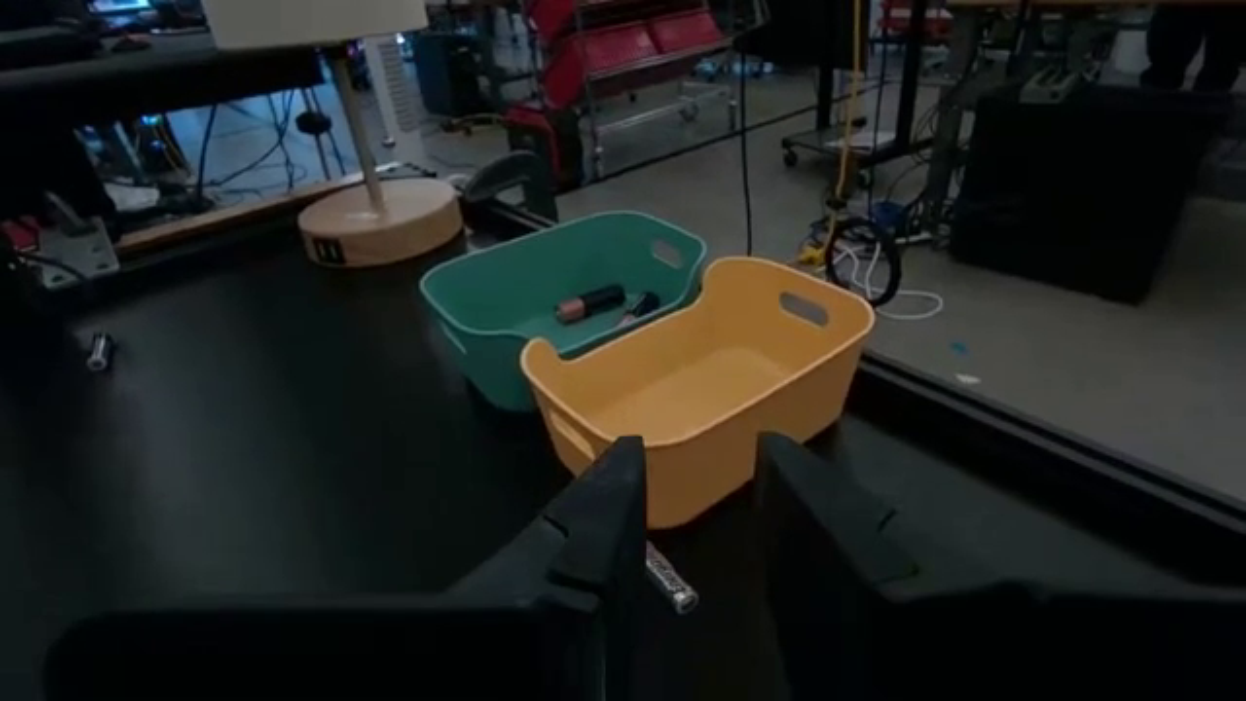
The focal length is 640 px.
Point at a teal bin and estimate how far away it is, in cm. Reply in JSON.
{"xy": [536, 293], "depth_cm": 42.3}
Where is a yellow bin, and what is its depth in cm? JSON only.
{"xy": [701, 390], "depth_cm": 34.9}
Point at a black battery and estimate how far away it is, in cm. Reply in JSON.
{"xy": [596, 300], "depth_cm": 43.2}
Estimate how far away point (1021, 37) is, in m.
2.23
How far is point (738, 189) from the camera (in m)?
2.95
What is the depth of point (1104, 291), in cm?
193.4
